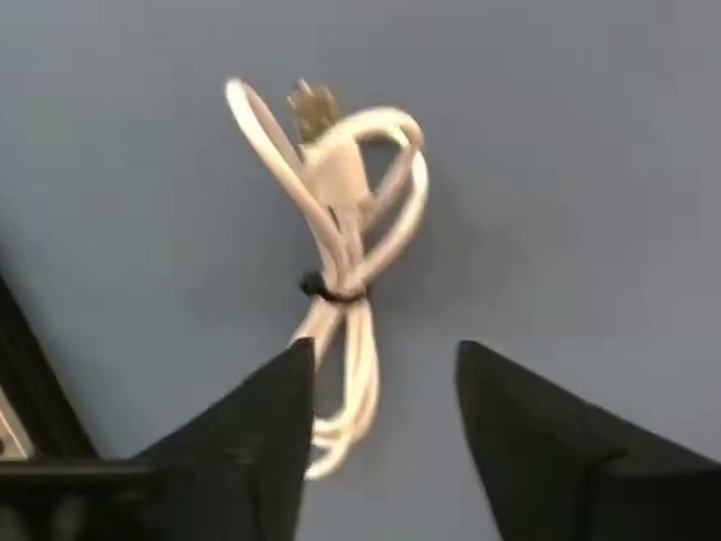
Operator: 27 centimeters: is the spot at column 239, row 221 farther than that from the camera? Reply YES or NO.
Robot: NO
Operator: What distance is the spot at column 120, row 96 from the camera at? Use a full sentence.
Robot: The range from the camera to the spot at column 120, row 96 is 13.6 centimeters.
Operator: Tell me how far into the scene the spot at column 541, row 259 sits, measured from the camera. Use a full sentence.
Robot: The distance between the lens and the spot at column 541, row 259 is 14.1 centimeters.
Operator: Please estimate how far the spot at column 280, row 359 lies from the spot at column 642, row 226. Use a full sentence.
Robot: The real-world distance between the spot at column 280, row 359 and the spot at column 642, row 226 is approximately 10.6 centimeters.
